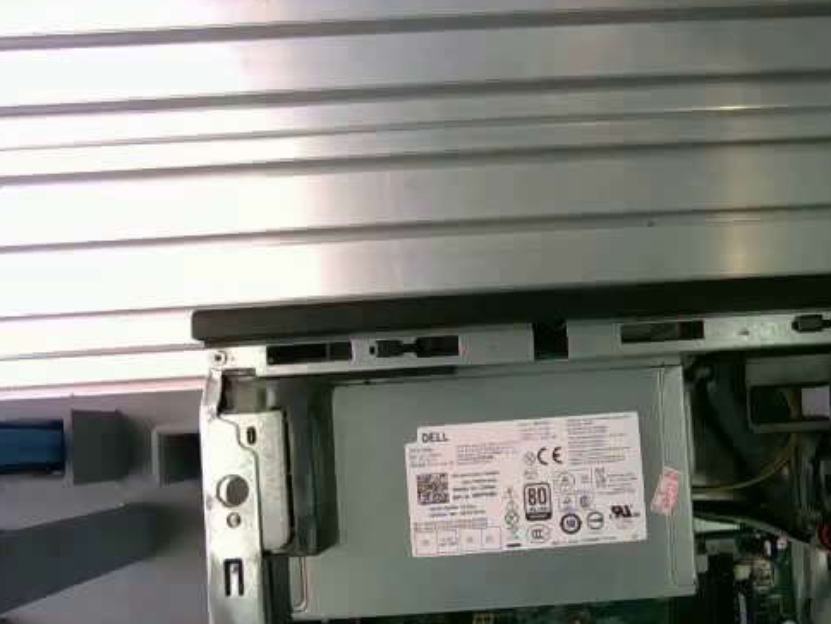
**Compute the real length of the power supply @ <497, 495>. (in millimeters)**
115 mm

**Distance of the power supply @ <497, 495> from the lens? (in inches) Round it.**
9 in

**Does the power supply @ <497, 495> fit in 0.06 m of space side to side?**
no

